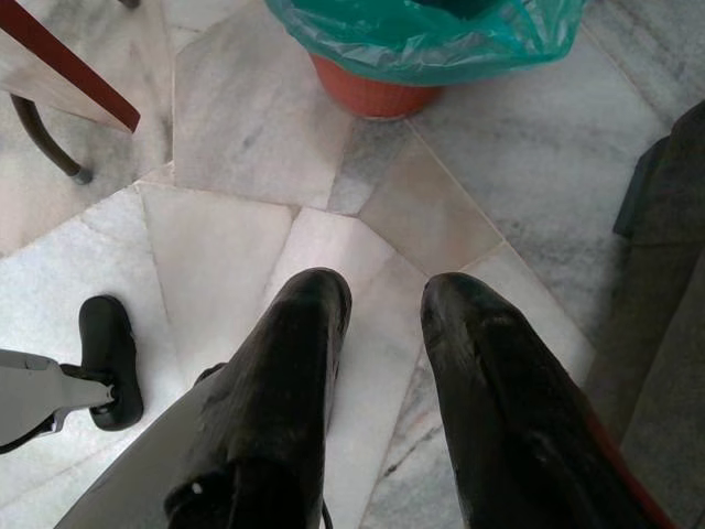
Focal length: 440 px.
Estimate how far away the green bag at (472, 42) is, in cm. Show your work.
Actual span ~ 22.6 cm
Opposite edges: (300, 42), (572, 42)
Span in the image = 572 - 300 = 272 px
Distance = focal length * actual span / span in the image = 440 * 22.6 / 272 = 36.6 cm
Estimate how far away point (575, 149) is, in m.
0.642
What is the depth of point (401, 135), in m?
0.639
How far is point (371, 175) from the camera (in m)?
0.639
